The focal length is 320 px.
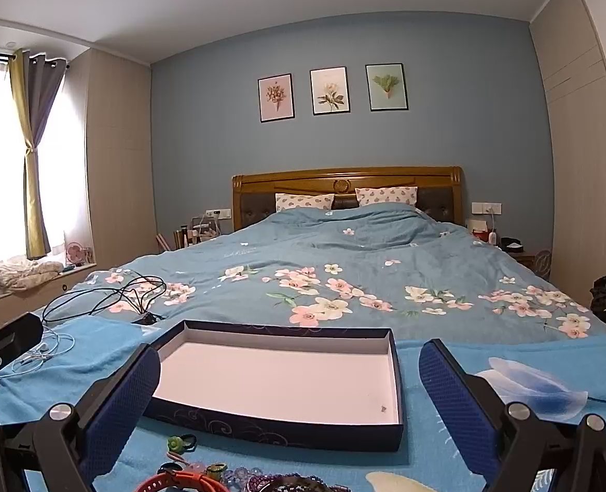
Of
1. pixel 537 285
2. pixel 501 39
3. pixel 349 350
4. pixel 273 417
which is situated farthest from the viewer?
pixel 501 39

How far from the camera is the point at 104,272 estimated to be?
1.13m

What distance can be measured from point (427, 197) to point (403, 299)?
1.48 m

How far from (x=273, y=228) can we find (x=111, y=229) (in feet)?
4.92

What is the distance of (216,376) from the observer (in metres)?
0.34

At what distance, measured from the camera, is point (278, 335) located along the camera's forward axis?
412 millimetres

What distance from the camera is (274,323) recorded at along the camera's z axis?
2.032 ft

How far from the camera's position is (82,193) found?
2.10 metres

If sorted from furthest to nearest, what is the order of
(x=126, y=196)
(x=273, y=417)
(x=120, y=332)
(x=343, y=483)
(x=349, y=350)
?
(x=126, y=196)
(x=120, y=332)
(x=349, y=350)
(x=273, y=417)
(x=343, y=483)

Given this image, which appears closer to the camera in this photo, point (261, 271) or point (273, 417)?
point (273, 417)

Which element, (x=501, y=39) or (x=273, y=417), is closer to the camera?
(x=273, y=417)

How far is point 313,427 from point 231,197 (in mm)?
2579

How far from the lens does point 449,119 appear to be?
2.09 metres

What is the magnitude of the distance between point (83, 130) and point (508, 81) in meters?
3.42

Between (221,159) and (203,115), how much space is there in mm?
469

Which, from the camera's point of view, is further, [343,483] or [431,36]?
[431,36]

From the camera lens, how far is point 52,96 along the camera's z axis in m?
1.84

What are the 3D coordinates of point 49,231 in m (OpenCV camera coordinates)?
(-2.095, -0.144, 2.032)

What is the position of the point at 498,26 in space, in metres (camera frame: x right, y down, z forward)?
(1.650, -1.838, 1.796)

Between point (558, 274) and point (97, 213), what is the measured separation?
371.0 cm

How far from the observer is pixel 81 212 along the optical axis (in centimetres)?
213.9

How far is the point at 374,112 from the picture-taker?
223.7 centimetres

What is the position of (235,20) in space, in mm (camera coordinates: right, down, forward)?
(-534, -1887, 2125)
